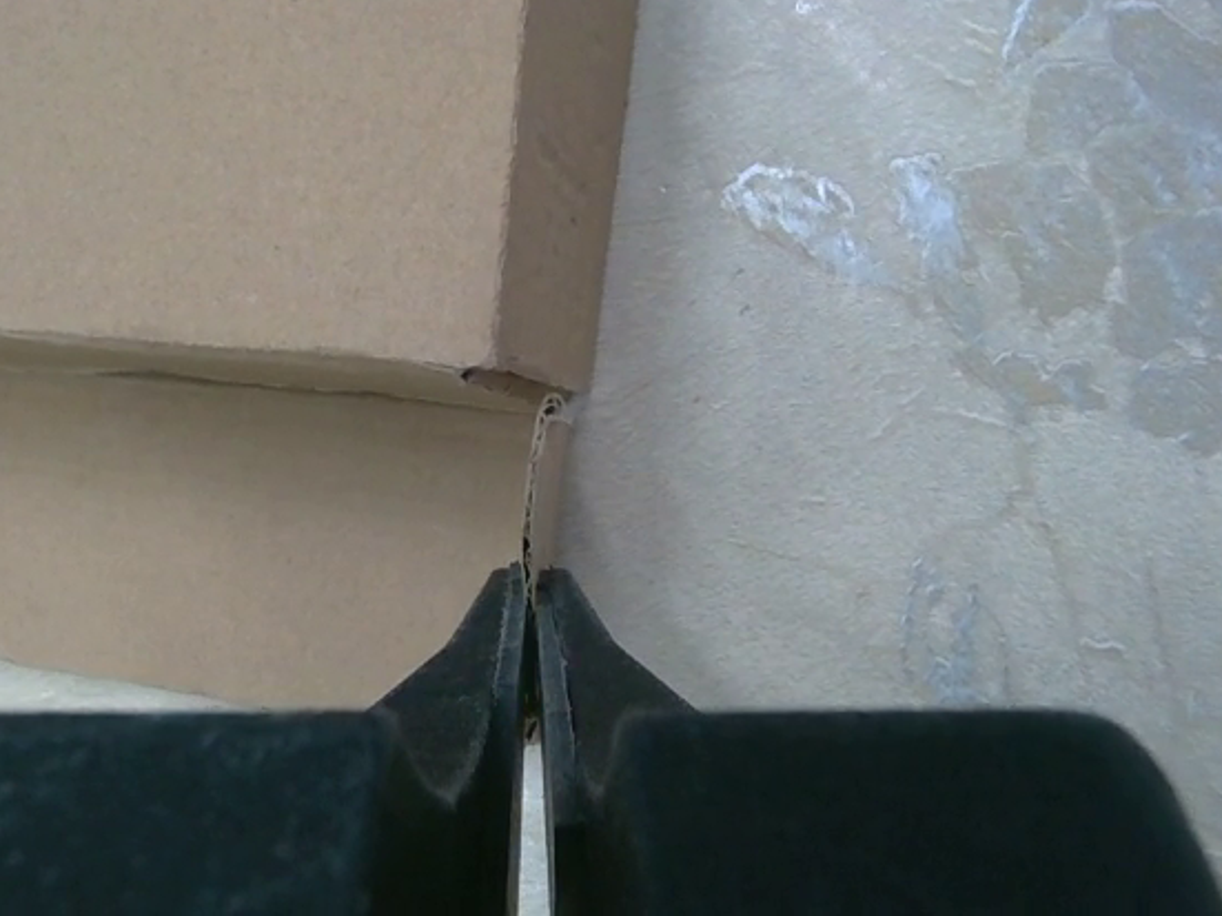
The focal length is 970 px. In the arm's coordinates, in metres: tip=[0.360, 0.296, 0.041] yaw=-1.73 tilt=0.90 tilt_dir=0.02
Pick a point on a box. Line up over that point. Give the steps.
Box: at (94, 140)
Spot straight below the gripper: (567, 552)
Error right in the picture ≈ -0.053 m
Error up in the picture ≈ 0.059 m
Picture right, in the arm's axes = (cos(yaw), sin(yaw)) = (cos(-1.73), sin(-1.73)) = (-0.159, -0.987)
Picture up, in the arm's axes = (-sin(yaw), cos(yaw)) = (0.987, -0.159)
Move = error right × picture right + error up × picture up = -0.053 × (-0.159, -0.987) + 0.059 × (0.987, -0.159) = (0.067, 0.043) m
Goal = tip + move = (0.360, 0.296) + (0.067, 0.043) = (0.427, 0.339) m
Length of the move = √(0.067² + 0.043²) = 0.080 m
Lined up already (within 0.02 m)? 0.080 ≥ 0.02, so no
